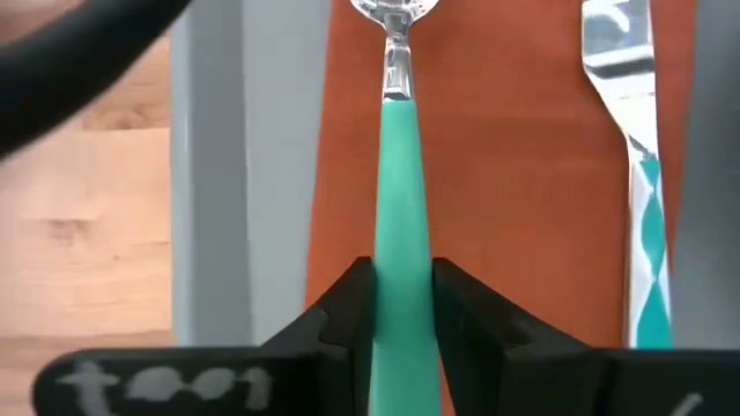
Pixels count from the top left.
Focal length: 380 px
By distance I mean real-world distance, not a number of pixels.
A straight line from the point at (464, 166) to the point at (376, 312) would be 7.3 centimeters long.
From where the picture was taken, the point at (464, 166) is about 14.2 centimeters away.
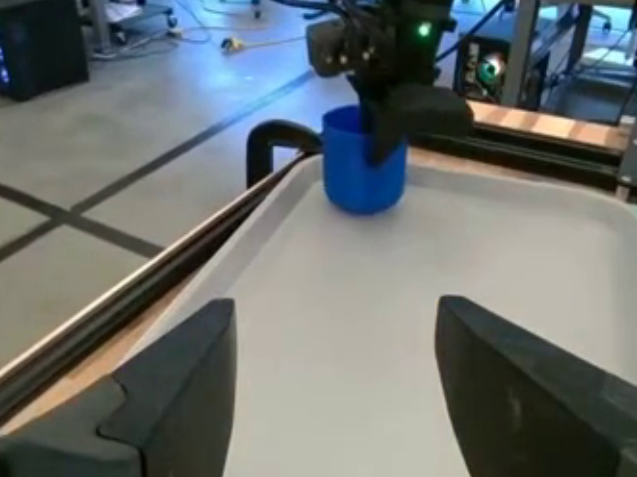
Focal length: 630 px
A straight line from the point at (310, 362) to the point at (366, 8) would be 28.6 centimeters long.
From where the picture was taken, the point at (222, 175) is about 260.8 centimeters away.
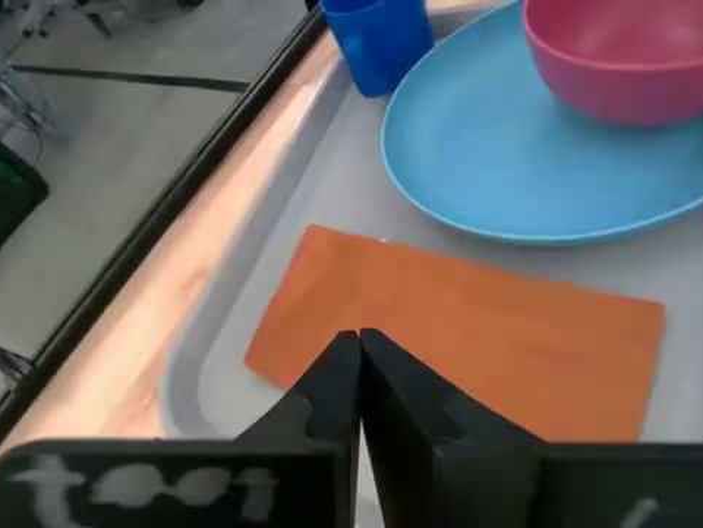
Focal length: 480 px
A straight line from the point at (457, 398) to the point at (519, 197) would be 29.8 centimeters long.
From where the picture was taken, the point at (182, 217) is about 47.8 centimeters away.
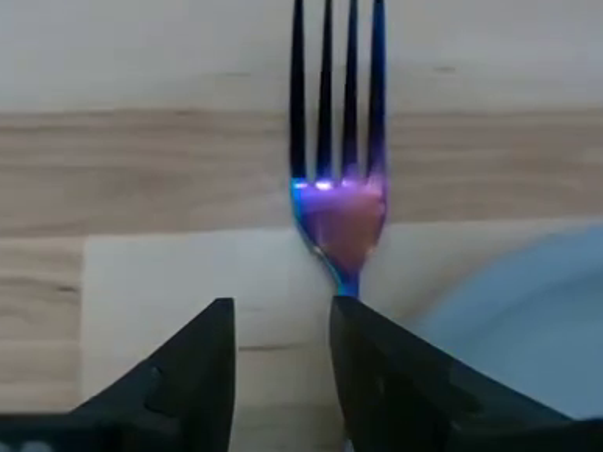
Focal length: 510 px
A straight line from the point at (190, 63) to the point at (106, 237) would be 5.5 centimeters long.
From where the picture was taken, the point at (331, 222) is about 13.3 centimeters away.
